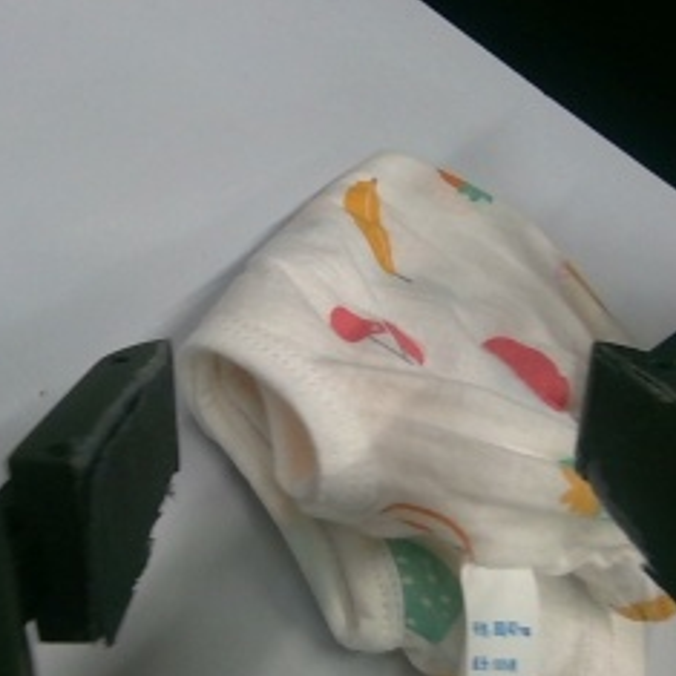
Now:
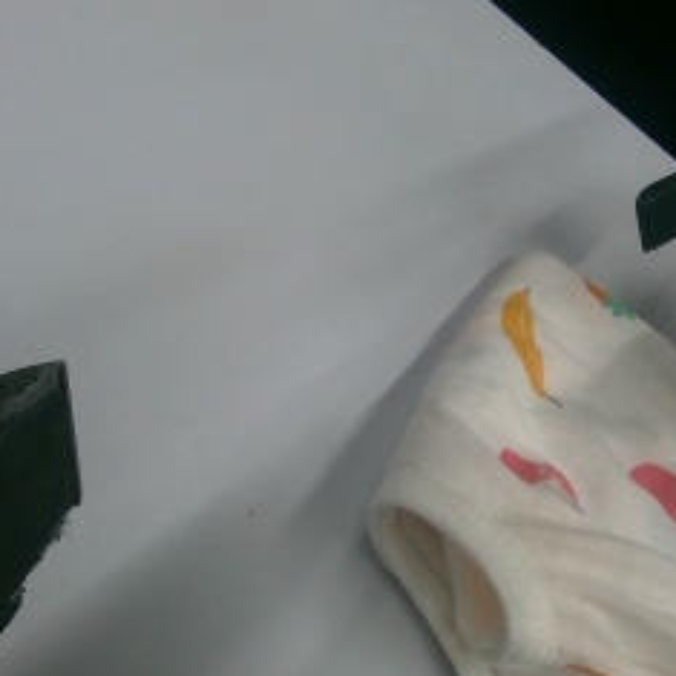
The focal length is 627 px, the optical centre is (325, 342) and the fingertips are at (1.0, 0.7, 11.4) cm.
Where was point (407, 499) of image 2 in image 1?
[212, 342]
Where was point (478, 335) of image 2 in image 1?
[317, 211]
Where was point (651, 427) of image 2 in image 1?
[509, 306]
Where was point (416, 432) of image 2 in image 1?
[236, 285]
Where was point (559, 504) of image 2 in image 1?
[388, 350]
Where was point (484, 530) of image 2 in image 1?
[297, 367]
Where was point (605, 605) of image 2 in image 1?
[432, 439]
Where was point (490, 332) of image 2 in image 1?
[330, 209]
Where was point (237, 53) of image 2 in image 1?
out of view
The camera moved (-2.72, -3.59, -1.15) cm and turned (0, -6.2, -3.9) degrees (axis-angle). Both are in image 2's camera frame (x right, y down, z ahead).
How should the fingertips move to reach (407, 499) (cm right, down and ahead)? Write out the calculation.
Match in image 1: (212, 342)
Lens distortion: small
Corrected for the turn = (212, 342) rotated by (0, 6.2, 3.9) degrees = (281, 337)
Disparity in y = 337 - 499 = -162 px
Pixels from centre = 337 - 342 = -5 px
Depth = (focal length * move down - pixels from centre * move ahead) / disparity = (627 * (-3.59) - (-5) * (-1.15)) / (-162) = (-2250.93 - 5.75) / (-162) = -2256.68 / (-162) = 13.9 cm
Right of the camera = (x - centre x) * depth / focal length = (407 - 325) * 13.9 / 627 = 1.8 cm
Down from the camera = (y - centre y) * depth / focal length = (499 - 342) * 13.9 / 627 = 3.5 cm
From the fingertips = (right, down, depth) - fingertips = (1.8, 3.5, 13.9) - (1.0, 0.7, 11.4) = (0.8, 2.8, 2.5) cm
Between the fingers? no
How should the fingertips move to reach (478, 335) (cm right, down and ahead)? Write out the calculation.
Match in image 1: (317, 211)
Lens distortion: small
Corrected for the turn = (317, 211) rotated by (0, 6.2, 3.9) degrees = (394, 212)
Disparity in y = 212 - 335 = -123 px
Pixels from centre = 212 - 342 = -130 px
Depth = (focal length * move down - pixels from centre * move ahead) / disparity = (627 * (-3.59) - (-130) * (-1.15)) / (-123) = (-2250.93 - 149.5) / (-123) = -2400.43 / (-123) = 19.5 cm
Right of the camera = (x - centre x) * depth / focal length = (478 - 325) * 19.5 / 627 = 4.8 cm
Down from the camera = (y - centre y) * depth / focal length = (335 - 342) * 19.5 / 627 = -0.2 cm
From the fingertips = (right, down, depth) - fingertips = (4.8, -0.2, 19.5) - (1.0, 0.7, 11.4) = (3.8, -0.9, 8.1) cm
Between the fingers? no
